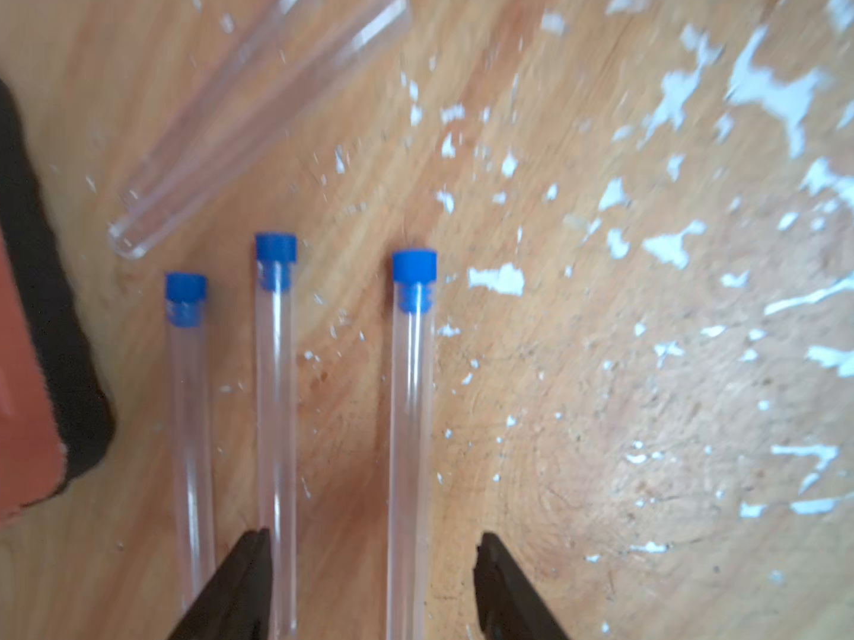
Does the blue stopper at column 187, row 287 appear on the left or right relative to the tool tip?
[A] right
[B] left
[B] left
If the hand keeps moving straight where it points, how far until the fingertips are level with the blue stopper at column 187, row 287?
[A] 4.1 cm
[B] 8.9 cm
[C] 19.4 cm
[B] 8.9 cm
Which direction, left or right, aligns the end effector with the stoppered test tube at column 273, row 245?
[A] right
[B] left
[B] left
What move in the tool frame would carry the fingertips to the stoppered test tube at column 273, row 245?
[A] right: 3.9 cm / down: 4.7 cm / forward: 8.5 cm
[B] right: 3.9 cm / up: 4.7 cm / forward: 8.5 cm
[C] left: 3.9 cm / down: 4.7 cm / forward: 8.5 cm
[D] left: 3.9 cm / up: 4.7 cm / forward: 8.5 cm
[D] left: 3.9 cm / up: 4.7 cm / forward: 8.5 cm
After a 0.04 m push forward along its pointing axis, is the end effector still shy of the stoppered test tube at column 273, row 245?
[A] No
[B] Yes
[B] Yes
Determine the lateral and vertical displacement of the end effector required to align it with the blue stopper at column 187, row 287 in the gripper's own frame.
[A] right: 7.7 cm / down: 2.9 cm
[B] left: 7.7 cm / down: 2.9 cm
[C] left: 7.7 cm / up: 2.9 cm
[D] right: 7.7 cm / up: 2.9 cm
[C] left: 7.7 cm / up: 2.9 cm
